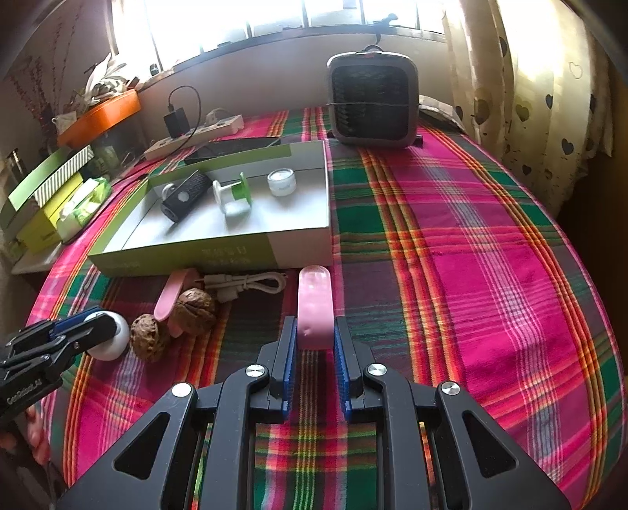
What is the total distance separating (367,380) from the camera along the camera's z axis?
0.074 meters

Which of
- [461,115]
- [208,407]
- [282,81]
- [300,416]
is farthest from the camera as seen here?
[282,81]

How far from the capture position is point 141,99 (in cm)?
45.0

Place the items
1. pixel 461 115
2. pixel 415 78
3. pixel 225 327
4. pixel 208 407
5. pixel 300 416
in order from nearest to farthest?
pixel 208 407 → pixel 300 416 → pixel 225 327 → pixel 415 78 → pixel 461 115

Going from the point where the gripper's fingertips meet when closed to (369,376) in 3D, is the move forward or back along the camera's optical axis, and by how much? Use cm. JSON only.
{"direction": "back", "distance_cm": 5.5}

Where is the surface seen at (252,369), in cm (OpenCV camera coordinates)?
(-2.1, 3.8, 7.8)

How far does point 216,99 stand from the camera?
49.4cm

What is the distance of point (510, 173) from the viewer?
0.768 feet

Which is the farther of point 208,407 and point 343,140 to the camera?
point 343,140

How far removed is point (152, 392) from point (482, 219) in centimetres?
29.7

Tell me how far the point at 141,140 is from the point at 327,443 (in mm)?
816

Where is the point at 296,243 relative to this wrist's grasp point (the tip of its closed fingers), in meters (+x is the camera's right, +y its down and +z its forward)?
(-0.011, -0.049, 0.020)

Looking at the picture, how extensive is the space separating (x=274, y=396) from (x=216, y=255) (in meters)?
0.114

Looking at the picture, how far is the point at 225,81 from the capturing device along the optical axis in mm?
459

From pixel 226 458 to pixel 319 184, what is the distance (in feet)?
0.764

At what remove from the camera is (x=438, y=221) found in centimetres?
18.5

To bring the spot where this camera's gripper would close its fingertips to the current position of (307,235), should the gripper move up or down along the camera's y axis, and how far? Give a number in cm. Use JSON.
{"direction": "up", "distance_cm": 5.3}

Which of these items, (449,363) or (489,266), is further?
(489,266)

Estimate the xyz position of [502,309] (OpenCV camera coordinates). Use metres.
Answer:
(0.128, 0.031, 0.124)

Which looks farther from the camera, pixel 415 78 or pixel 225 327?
pixel 415 78

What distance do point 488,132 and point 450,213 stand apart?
0.975 feet

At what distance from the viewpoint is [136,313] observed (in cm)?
16.0

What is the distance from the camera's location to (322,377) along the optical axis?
11.8cm

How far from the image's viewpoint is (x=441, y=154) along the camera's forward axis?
0.271 m

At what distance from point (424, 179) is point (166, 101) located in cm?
68.8

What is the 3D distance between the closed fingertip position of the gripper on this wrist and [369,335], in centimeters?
3.2

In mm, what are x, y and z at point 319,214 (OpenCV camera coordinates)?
(6, -42, 204)
